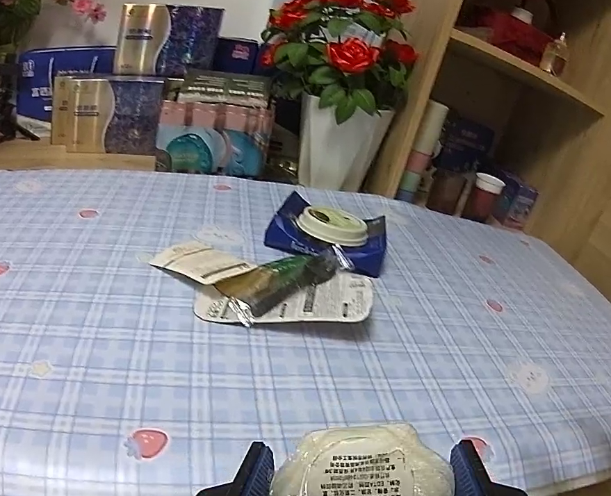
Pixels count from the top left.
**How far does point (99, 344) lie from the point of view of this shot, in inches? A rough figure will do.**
13in

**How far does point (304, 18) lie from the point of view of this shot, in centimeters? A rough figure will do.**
65cm

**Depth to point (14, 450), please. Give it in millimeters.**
219mm

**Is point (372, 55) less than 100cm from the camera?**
Yes

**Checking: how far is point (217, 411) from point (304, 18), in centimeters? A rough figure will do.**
63cm

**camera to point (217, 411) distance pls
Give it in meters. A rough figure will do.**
0.29m

